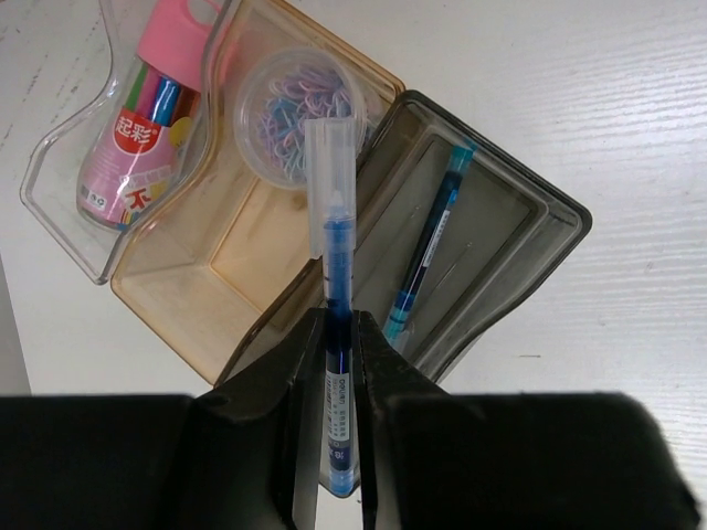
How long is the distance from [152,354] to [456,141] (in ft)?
0.831

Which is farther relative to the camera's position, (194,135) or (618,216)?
(194,135)

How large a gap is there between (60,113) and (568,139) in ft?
1.075

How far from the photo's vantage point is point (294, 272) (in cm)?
25.5

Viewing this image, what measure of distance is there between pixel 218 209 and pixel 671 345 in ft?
0.805

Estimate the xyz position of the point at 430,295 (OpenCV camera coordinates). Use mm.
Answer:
(39, 13, 228)

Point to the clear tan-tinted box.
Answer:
(519,237)

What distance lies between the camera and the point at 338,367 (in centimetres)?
14.0

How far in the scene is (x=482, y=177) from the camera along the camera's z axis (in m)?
0.209

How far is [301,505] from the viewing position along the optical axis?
3.36 inches

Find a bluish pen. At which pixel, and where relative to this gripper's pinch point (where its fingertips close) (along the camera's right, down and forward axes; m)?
[429, 248], offset (0.043, -0.028, 0.071)

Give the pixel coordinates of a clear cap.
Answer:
[334, 237]

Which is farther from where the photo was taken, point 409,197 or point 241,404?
point 409,197

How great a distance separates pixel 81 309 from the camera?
0.331m

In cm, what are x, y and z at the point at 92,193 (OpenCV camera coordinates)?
(-14.6, -4.3, 23.6)

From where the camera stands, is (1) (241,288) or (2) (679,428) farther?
(1) (241,288)

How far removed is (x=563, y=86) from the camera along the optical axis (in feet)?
0.633

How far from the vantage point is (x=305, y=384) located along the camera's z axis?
0.091 m

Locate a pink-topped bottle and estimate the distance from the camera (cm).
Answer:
[149, 116], 22.3 cm

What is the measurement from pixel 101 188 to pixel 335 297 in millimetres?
173

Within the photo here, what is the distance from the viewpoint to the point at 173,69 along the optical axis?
21.4 centimetres
